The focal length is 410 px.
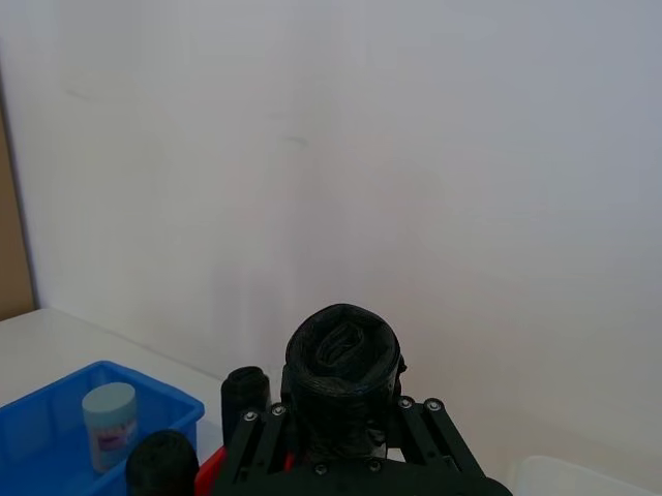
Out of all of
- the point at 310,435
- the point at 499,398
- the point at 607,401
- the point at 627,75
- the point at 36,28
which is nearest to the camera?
the point at 310,435

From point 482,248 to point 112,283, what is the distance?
22.80 inches

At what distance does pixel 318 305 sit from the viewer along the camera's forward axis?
1.561 ft

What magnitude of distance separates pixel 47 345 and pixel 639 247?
2.571 feet

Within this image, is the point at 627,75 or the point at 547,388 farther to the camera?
the point at 547,388

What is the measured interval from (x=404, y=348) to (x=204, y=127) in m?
0.354

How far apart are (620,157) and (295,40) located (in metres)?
0.316

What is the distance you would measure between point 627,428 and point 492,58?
0.332 m

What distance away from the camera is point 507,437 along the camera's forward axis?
0.397m

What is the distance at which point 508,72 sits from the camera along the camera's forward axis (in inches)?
13.07

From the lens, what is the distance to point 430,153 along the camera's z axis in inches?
14.81

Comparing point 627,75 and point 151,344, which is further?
point 151,344

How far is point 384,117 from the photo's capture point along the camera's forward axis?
39.1 cm

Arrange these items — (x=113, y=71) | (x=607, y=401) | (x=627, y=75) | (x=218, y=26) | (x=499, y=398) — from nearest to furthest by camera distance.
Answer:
(x=627, y=75) < (x=607, y=401) < (x=499, y=398) < (x=218, y=26) < (x=113, y=71)

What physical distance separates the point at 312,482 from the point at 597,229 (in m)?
0.317

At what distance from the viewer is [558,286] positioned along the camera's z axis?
346 mm

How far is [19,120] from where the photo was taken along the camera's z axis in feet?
2.227

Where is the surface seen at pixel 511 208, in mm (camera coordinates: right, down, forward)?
(157, -35, 352)

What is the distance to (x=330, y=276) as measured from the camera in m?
0.459

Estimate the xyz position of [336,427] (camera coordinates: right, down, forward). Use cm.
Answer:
(0.2, 5.6, 12.6)

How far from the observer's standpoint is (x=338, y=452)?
134mm

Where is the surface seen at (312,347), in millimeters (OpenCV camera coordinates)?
(-6, 34, 138)
